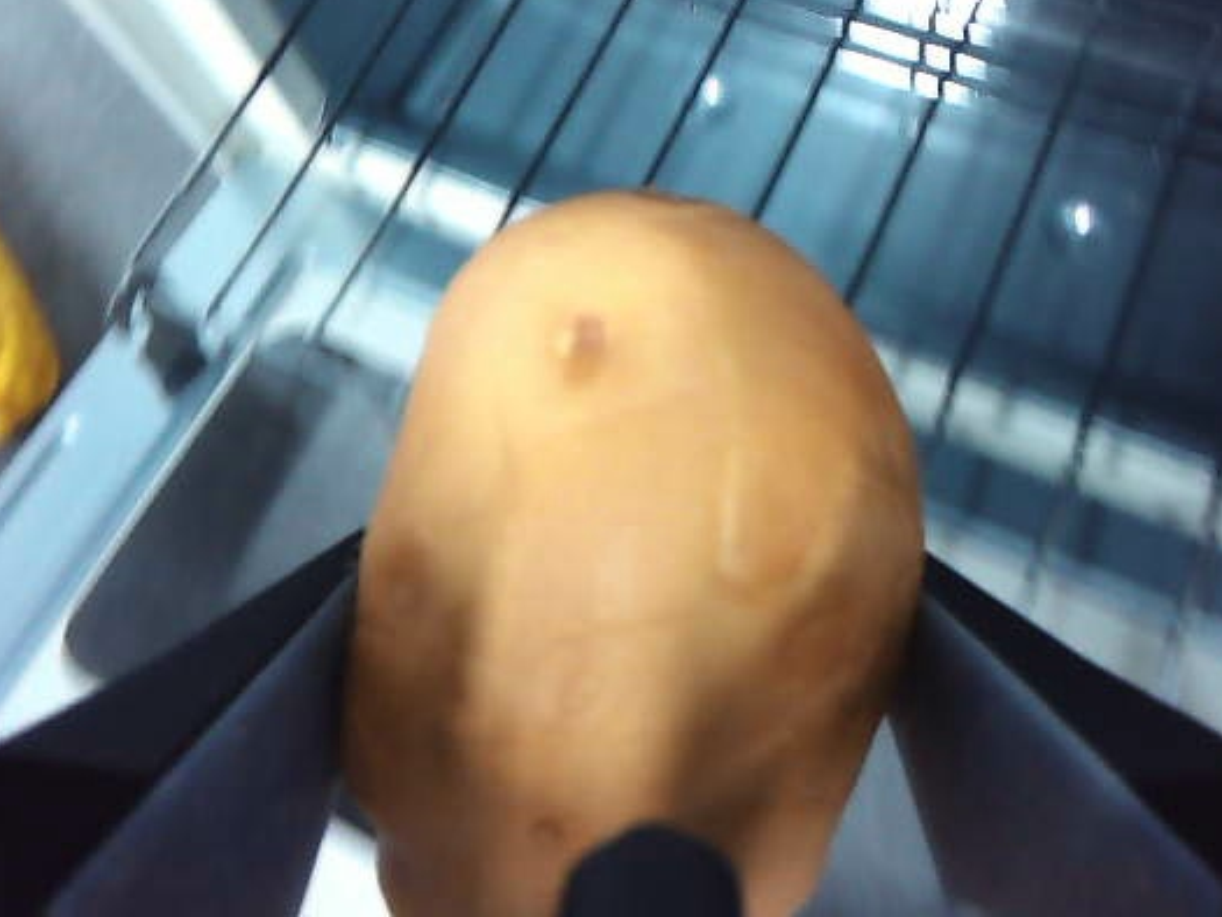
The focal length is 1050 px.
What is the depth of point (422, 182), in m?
0.24
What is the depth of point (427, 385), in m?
0.10
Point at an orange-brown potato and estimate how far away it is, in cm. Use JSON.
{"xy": [631, 545], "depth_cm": 8.6}
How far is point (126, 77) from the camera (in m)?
0.33
